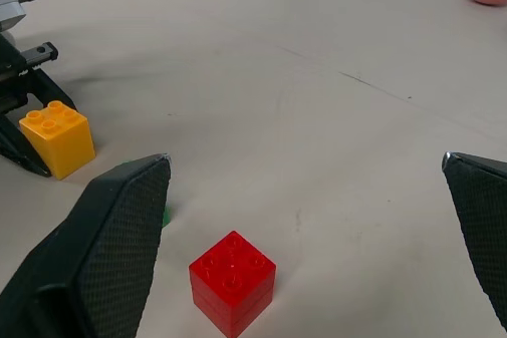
Horizontally in the image, the yellow-orange cube @ column 56, row 130 is, relative to the red cube @ column 232, row 276, to the left.
Along the image's vertical axis, the yellow-orange cube @ column 56, row 130 is displaced from the red cube @ column 232, row 276 in this direction: up.
